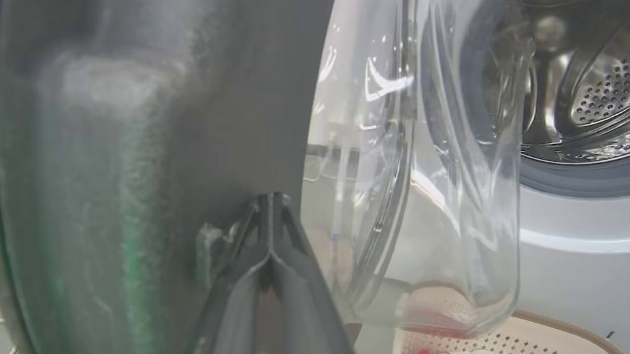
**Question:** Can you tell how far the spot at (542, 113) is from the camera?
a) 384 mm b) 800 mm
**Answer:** b

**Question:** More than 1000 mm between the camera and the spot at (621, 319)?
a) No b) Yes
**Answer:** a

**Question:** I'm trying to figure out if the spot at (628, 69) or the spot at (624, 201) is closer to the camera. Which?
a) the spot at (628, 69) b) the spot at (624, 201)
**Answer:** b

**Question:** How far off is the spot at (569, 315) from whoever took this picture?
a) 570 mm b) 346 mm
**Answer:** a

